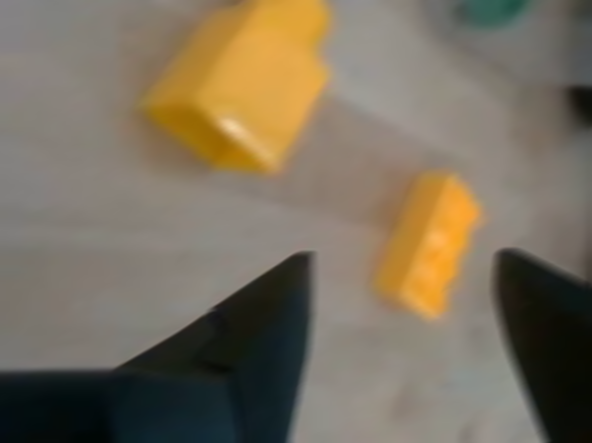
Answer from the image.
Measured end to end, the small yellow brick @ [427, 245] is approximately 0.067 meters.
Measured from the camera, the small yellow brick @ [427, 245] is 0.215 meters away.
